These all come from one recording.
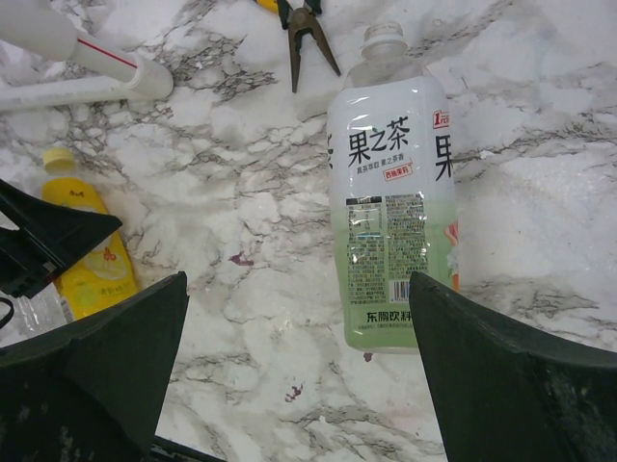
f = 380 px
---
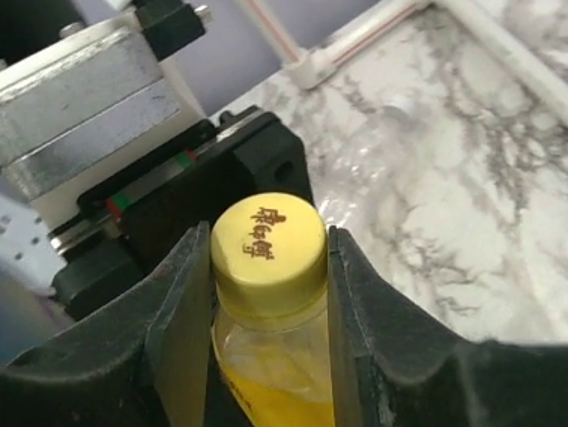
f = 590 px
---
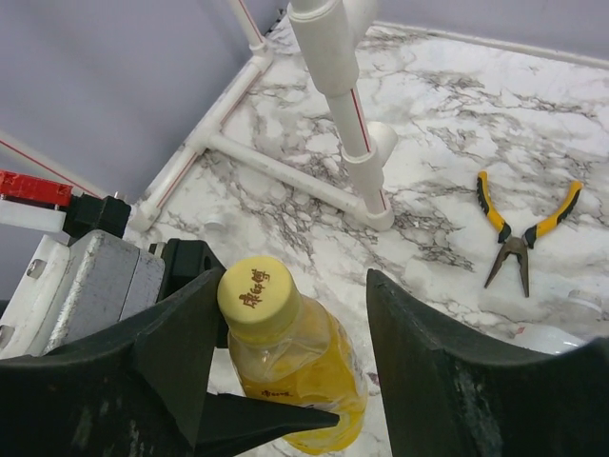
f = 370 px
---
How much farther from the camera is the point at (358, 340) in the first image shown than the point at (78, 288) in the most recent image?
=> 148mm
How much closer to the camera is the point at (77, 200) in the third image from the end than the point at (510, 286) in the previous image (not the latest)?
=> 76mm
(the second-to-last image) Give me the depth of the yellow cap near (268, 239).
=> 143mm
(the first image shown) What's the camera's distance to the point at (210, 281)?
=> 381mm
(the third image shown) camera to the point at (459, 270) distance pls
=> 446mm
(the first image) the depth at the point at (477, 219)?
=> 286mm
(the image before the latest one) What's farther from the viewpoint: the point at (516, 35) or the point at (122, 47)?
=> the point at (516, 35)
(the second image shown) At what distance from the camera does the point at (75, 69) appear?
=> 125mm
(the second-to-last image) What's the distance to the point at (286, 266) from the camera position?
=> 138mm
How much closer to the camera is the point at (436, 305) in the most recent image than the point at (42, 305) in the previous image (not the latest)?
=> 332mm
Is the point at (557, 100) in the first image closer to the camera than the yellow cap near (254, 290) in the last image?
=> no
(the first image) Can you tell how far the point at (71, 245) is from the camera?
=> 350mm
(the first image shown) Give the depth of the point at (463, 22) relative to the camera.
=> 283mm
